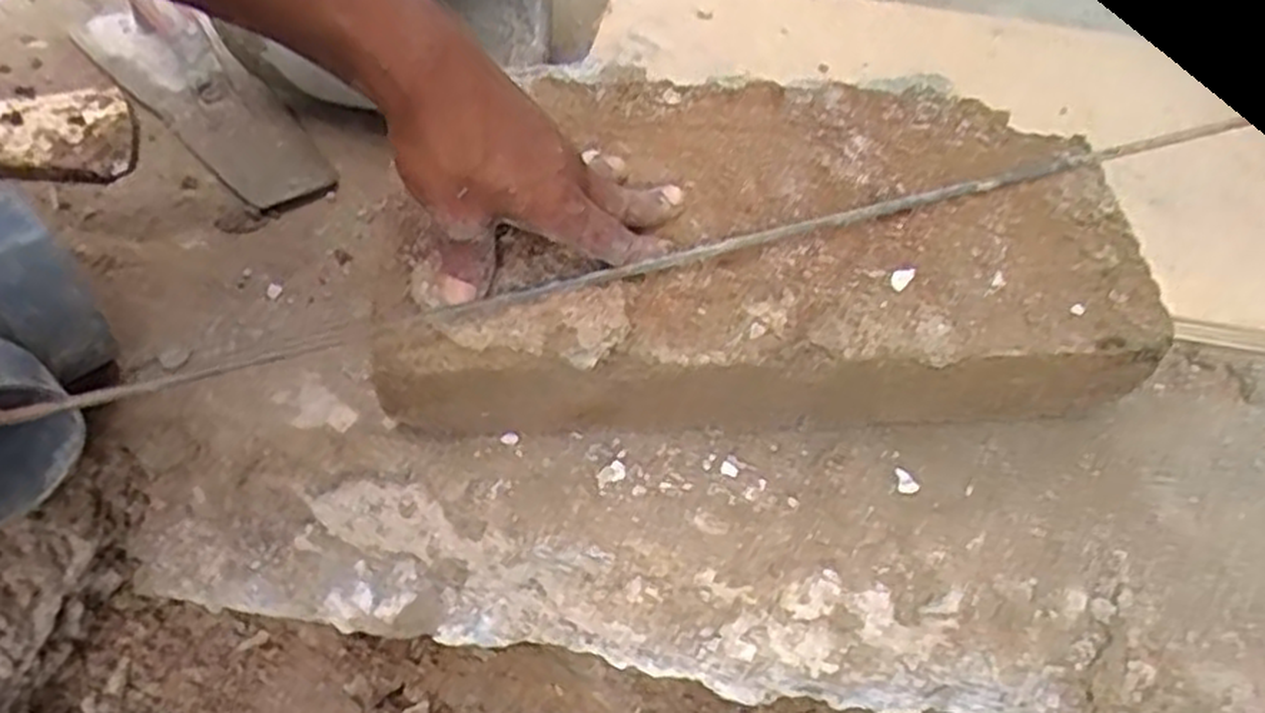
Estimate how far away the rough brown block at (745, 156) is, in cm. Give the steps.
Opposite edges: (370, 345), (1171, 340)
Physical size ≈ 43.6 cm
Apparent size = sqrt((1171 - 370)^2 + (345 - 340)^2) = 801 px
Focal length ≈ 890 px
Distance = focal length * physical size / apparent size = 890 * 43.6 / 801 = 48.4 cm
